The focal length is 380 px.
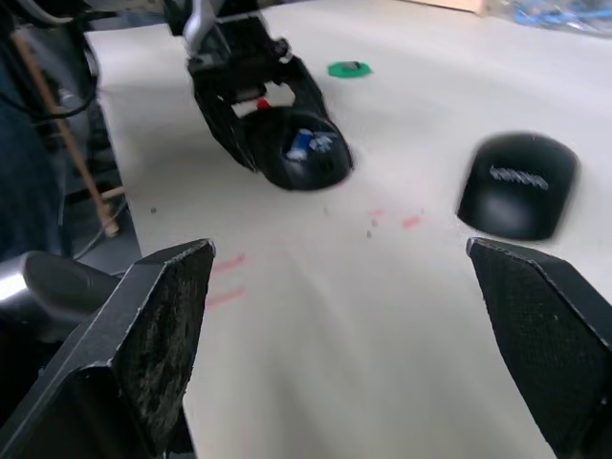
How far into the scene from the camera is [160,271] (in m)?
0.07

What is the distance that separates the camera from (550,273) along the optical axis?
0.07 m

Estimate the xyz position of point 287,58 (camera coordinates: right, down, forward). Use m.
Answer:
(-0.014, -0.131, 0.292)

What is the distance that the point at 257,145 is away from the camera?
0.25 meters

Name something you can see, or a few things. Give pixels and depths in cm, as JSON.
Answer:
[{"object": "mouse cover", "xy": [522, 185], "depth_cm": 18.7}]

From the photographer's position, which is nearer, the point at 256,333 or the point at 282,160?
the point at 256,333

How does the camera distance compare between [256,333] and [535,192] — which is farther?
[535,192]

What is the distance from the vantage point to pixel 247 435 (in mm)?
122

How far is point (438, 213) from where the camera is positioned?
21.0cm

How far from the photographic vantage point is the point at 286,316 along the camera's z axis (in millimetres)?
159

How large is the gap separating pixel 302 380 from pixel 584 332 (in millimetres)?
96

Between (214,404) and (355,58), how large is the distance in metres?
0.43

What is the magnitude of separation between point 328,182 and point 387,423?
5.72 inches

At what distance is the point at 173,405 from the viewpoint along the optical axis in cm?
7.2

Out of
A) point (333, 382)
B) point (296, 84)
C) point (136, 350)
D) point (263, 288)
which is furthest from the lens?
point (296, 84)

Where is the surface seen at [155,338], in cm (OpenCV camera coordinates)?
(-2.6, 2.0, 6.6)

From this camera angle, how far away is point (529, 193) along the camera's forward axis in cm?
18.5

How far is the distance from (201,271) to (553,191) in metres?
0.17
